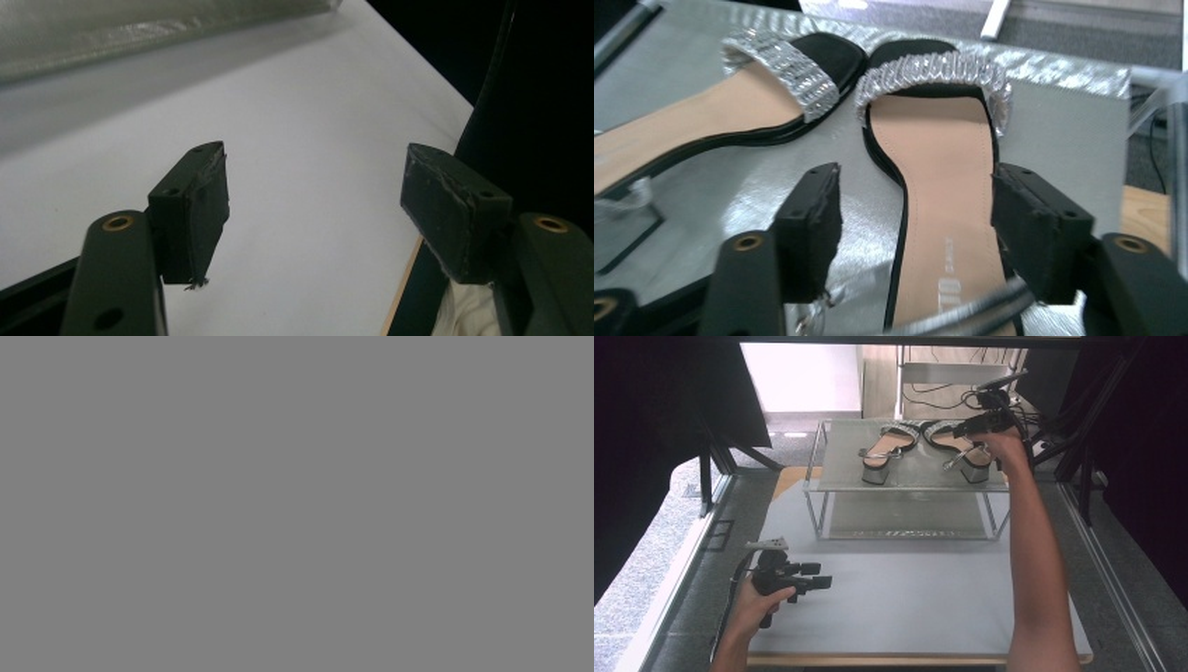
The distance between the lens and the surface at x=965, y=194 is 0.17 meters.
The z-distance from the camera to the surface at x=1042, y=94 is 0.22 meters.
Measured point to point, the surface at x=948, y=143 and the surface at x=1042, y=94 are 0.09 meters apart.
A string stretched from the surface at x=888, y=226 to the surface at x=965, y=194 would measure 0.05 meters.
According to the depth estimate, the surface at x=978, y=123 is 0.20 meters from the camera.
